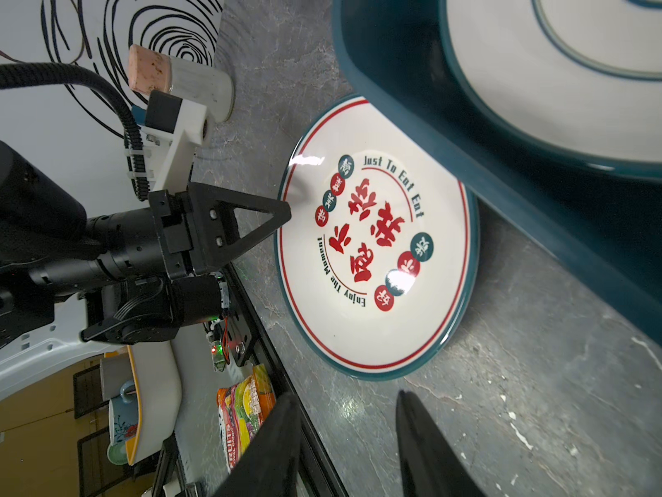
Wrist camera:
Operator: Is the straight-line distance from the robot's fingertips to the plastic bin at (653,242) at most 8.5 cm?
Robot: No
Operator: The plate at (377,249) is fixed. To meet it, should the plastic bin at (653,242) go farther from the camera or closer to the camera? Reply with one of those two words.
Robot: Farther
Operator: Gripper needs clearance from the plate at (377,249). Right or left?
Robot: Left
